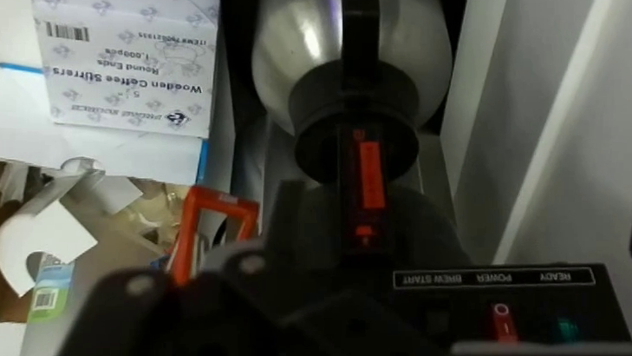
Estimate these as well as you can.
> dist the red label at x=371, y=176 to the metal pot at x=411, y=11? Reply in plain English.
As the crow flies, the red label at x=371, y=176 to the metal pot at x=411, y=11 is 0.219 metres.
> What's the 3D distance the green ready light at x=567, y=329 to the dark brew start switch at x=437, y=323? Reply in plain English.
From the green ready light at x=567, y=329 to the dark brew start switch at x=437, y=323 it is 0.055 metres.
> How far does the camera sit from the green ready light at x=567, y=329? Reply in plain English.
From the lens, the green ready light at x=567, y=329 is about 0.268 metres away.
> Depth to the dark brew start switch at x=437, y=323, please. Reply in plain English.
Relative to the camera, the dark brew start switch at x=437, y=323 sits at a depth of 0.267 metres.
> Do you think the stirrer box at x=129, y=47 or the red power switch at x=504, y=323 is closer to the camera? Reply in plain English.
Of the two, the stirrer box at x=129, y=47 and the red power switch at x=504, y=323, the one nearest the camera is the red power switch.
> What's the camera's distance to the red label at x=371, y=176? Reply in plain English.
The camera's distance to the red label at x=371, y=176 comes out to 0.309 metres.
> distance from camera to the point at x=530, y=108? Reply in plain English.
From the lens, the point at x=530, y=108 is about 0.535 metres away.
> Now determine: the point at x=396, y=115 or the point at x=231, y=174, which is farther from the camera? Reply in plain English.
Between the point at x=231, y=174 and the point at x=396, y=115, the one that lies farther from the camera is the point at x=231, y=174.
